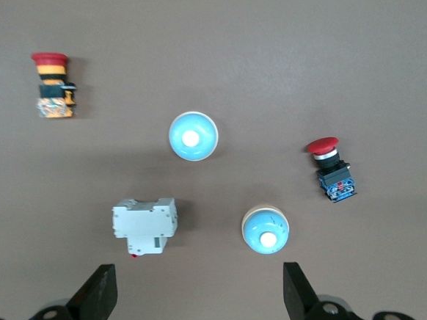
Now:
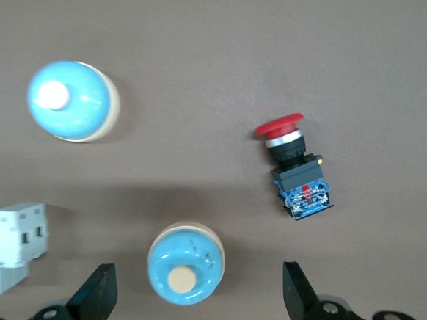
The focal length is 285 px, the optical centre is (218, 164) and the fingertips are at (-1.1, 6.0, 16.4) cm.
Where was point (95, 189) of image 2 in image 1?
[205, 188]
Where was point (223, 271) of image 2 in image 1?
[288, 233]
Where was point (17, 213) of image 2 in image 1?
[169, 206]
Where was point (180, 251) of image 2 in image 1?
[265, 223]
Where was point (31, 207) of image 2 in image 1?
[171, 201]
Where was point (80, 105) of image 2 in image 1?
[203, 143]
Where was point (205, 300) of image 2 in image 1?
[280, 250]
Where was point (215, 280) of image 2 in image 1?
[285, 239]
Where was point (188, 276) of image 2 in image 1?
[272, 237]
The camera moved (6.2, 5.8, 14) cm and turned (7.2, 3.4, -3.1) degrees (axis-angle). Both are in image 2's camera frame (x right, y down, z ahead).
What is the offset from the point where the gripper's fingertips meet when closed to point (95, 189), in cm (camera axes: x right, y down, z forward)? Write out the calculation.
Match in image 1: (205, 188)
Lens distortion: small
Without the rotation = (205, 188) rotated by (-7.2, -3.4, 3.1) degrees = (185, 224)
Disparity in x = 185 − 95 = 90 px
Pixels from centre = 185 − 218 = -33 px
Depth = (focal length × move right − pixels from centre × move ahead) / disparity = (285 × 6.2 − (-33) × 14) / 90 = (1767 − (-462)) / 90 = 2229 / 90 = 24.8 cm
Right of the camera = (x − centre x) × depth / focal length = (95 − 218) × 24.8 / 285 = -10.7 cm
Down from the camera = (y − centre y) × depth / focal length = (189 − 164) × 24.8 / 285 = 2.2 cm
Offset = (right, down, depth) − fingertips = (-10.7, 2.2, 24.8) − (-1.1, 6.0, 16.4) = (-9.6, -3.8, 8.4) cm
Would the fingertips close on that exact spot? no
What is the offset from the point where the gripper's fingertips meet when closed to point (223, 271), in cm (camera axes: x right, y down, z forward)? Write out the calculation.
Match in image 1: (288, 233)
Lens distortion: small
Without the rotation = (288, 233) rotated by (-7.2, -3.4, 3.1) degrees = (268, 275)
Disparity in x = 268 − 223 = 45 px
Pixels from centre = 268 − 218 = 50 px
Depth = (focal length × move right − pixels from centre × move ahead) / disparity = (285 × 6.2 − 50 × 14) / 45 = (1767 − 700) / 45 = 1067 / 45 = 23.7 cm
Right of the camera = (x − centre x) × depth / focal length = (223 − 218) × 23.7 / 285 = 0.4 cm
Down from the camera = (y − centre y) × depth / focal length = (271 − 164) × 23.7 / 285 = 8.9 cm
Offset = (right, down, depth) − fingertips = (0.4, 8.9, 23.7) − (-1.1, 6.0, 16.4) = (1.5, 2.9, 7.3) cm
Would the fingertips close on that exact spot? no
